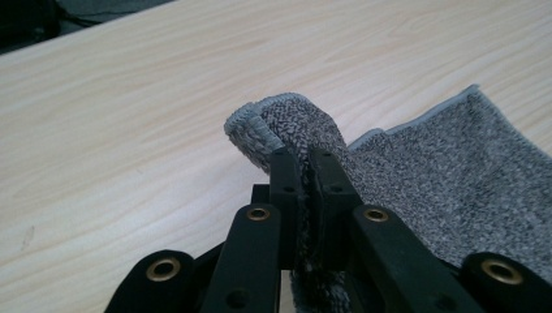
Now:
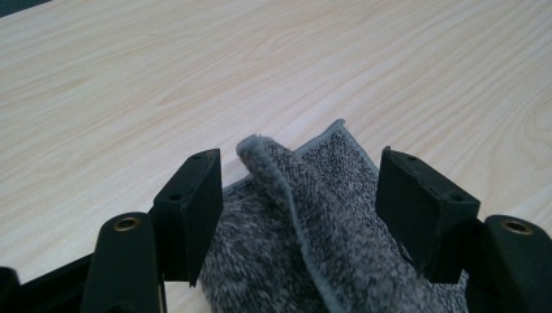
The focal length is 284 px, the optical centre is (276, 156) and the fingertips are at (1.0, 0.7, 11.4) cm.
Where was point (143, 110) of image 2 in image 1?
[315, 64]
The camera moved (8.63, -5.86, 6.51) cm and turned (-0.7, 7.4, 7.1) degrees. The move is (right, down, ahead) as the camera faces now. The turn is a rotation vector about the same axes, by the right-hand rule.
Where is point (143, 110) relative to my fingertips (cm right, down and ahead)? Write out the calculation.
Same point in image 1: (315, 64)
Lens distortion: small
Corrected for the turn = (315, 64) rotated by (0.7, -7.4, -7.1) degrees = (266, 59)
Shift in x = 266 - 143 = 123 px
Pixels from centre = 266 - 276 = -10 px
Depth = (focal length · move right - pixels from centre · move ahead) / shift = (284 · 8.63 - (-10) · 6.51) / 123 = (2450.92 - (-65.1)) / 123 = 2516.02 / 123 = 20.5 cm
Right of the camera = (x - centre x) · depth / focal length = (143 - 276) · 20.5 / 284 = -9.6 cm
Down from the camera = (y - centre y) · depth / focal length = (110 - 156) · 20.5 / 284 = -3.3 cm
Offset = (right, down, depth) - fingertips = (-9.6, -3.3, 20.5) - (1.0, 0.7, 11.4) = (-10.6, -4.0, 9.1) cm
Between the fingers? no
